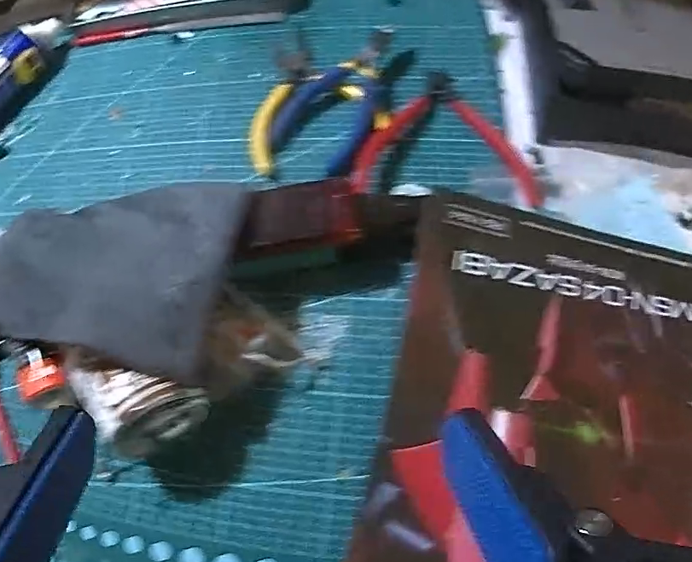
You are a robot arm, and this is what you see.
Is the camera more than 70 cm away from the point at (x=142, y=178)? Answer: no
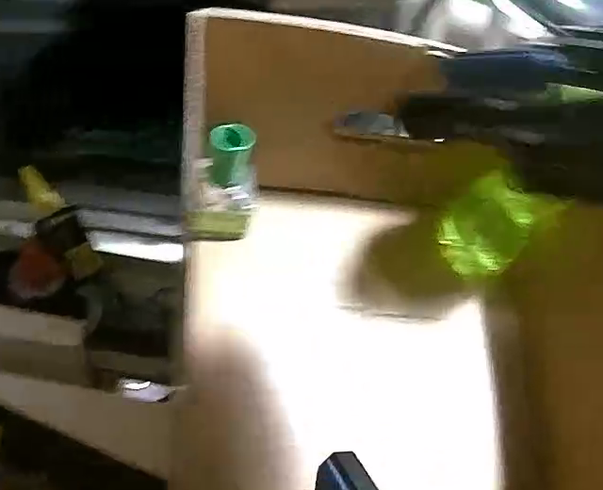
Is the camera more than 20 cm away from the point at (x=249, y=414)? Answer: yes
